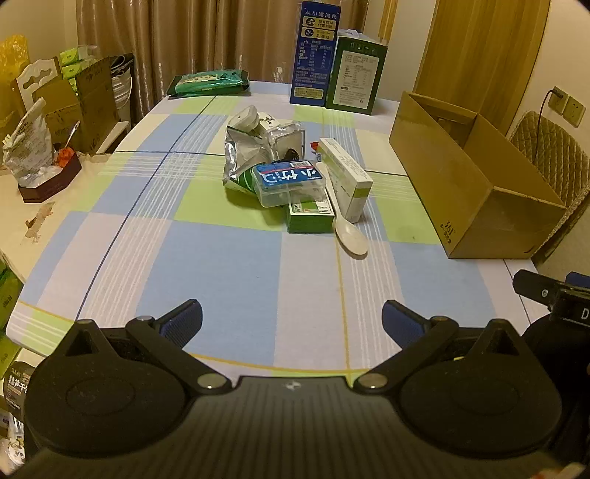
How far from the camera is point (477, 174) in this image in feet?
0.903

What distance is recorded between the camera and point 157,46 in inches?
45.63

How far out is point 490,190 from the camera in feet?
0.828

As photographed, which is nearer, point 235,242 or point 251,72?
point 235,242

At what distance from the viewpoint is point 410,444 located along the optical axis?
0.038 m

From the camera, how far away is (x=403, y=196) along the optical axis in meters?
0.426

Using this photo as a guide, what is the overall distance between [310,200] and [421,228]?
17.6cm

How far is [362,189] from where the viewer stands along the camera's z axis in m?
0.327

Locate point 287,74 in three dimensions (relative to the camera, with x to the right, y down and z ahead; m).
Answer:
(-0.032, -0.926, 1.385)

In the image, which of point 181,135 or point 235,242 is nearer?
point 235,242

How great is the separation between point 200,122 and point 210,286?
39.8 centimetres

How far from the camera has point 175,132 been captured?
0.490 meters

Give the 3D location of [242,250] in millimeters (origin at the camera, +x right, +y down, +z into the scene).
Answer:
(-58, 17, 314)

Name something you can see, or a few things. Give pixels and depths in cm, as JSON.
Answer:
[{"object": "white-and-green carton", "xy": [344, 175], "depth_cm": 34.0}, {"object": "open cardboard box", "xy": [476, 184], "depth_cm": 27.9}, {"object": "green wipes pack", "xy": [208, 82], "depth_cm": 60.4}, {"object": "green carton", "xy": [358, 75], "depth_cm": 56.8}, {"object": "white spoon", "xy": [349, 232], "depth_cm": 34.1}, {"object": "silver foil pouch", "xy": [242, 154], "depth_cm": 40.2}]

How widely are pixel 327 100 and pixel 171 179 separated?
1.429 ft

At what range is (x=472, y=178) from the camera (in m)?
0.286

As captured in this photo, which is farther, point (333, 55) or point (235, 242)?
point (333, 55)

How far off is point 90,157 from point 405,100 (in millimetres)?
1107
